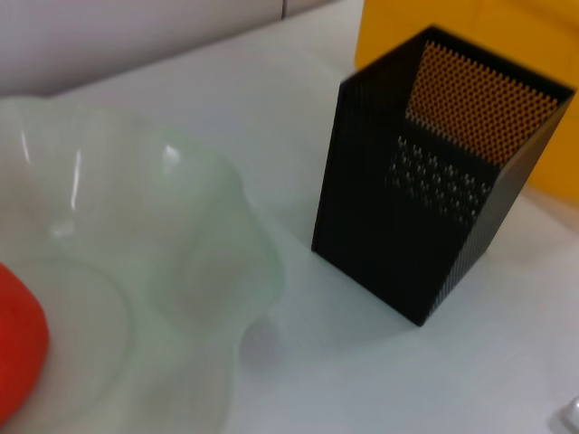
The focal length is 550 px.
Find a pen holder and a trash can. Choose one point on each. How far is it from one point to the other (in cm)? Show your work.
Pen holder: pixel (425, 181), depth ≈ 21.4 cm
Trash can: pixel (398, 190), depth ≈ 22.7 cm
Difference across the image ≈ 0.8 cm
Depth difference = 22.7 - 21.4 = 1.3 cm
Straight-line distance = sqrt(difference across the image^2 + depth difference^2) = sqrt(0.8^2 + 1.3^2) = 1.5 cm
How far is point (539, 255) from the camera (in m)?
0.311
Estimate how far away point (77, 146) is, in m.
0.288
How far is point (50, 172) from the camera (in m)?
0.292
